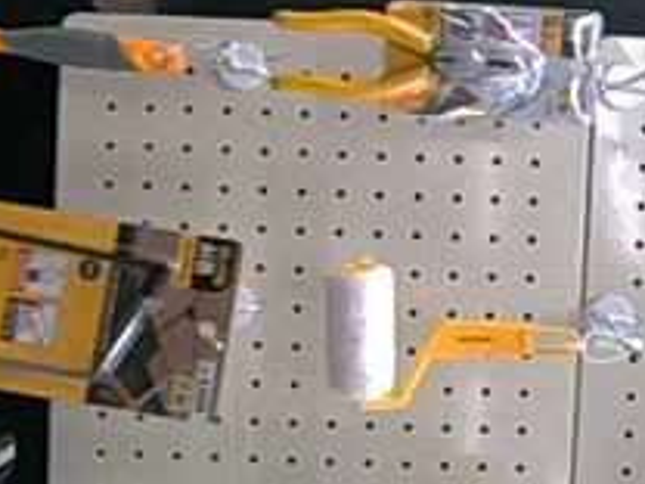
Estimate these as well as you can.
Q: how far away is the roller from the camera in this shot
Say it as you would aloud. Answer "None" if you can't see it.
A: Forty centimetres
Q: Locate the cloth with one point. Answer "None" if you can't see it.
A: None
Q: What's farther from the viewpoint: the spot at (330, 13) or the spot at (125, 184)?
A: The spot at (125, 184)
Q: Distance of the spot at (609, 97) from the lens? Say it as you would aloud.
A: Forty-nine centimetres
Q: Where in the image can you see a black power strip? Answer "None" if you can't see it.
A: None
